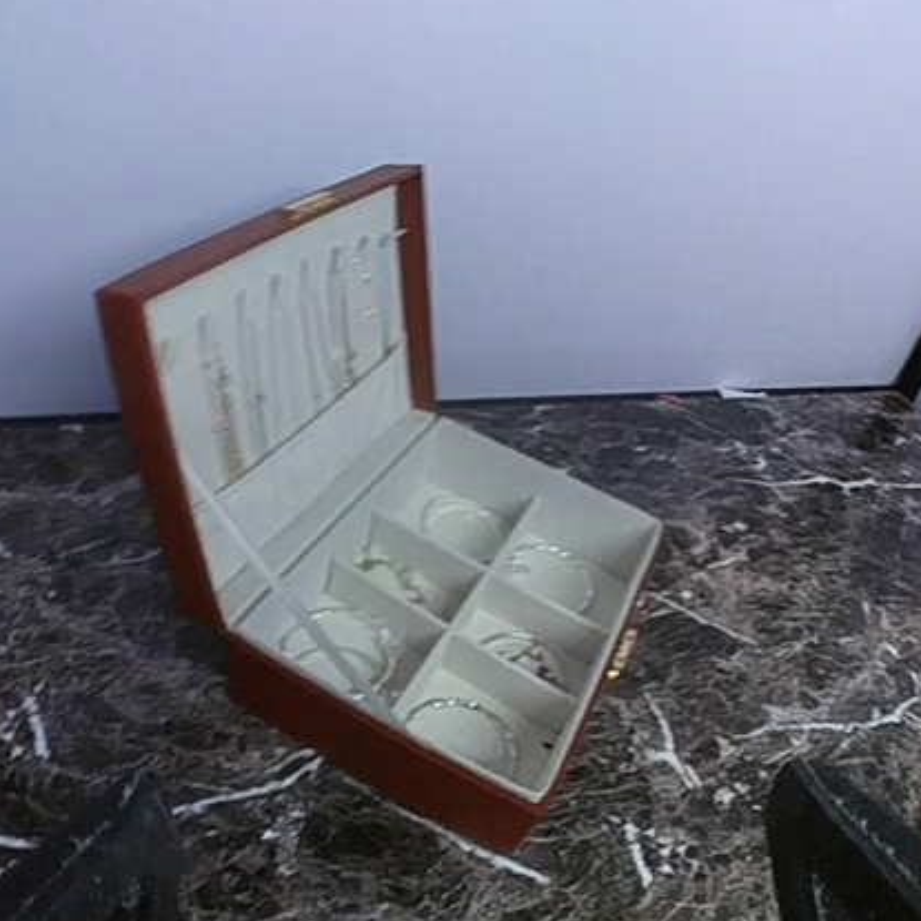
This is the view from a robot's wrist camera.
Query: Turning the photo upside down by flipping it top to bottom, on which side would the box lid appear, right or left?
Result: Left.
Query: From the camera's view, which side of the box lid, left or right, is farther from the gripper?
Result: Left.
